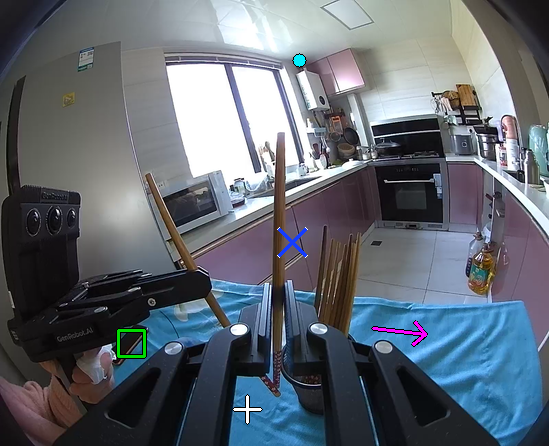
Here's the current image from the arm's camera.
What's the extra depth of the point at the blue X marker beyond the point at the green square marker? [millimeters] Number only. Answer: 879
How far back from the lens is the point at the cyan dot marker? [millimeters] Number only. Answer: 1994
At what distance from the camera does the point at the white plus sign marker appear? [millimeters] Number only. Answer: 231
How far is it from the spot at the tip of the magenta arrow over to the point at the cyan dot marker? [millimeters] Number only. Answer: 2994
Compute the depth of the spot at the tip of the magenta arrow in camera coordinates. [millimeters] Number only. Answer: 254
